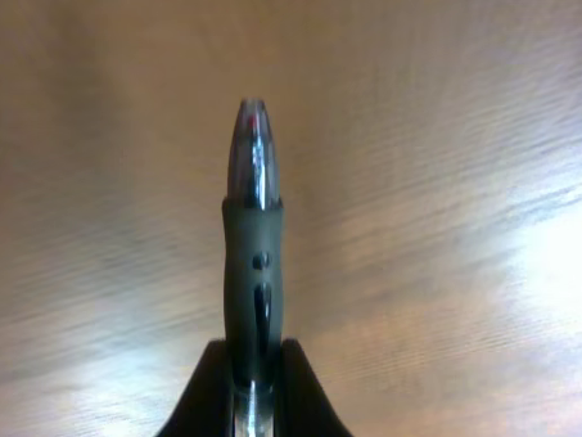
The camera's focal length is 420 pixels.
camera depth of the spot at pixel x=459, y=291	5 in
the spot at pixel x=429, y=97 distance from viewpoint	4 in
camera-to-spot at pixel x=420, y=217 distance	5 in
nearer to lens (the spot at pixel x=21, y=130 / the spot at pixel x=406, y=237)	the spot at pixel x=21, y=130
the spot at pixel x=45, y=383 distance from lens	5 in
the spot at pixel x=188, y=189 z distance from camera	4 in
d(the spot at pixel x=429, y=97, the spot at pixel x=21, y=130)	4 in
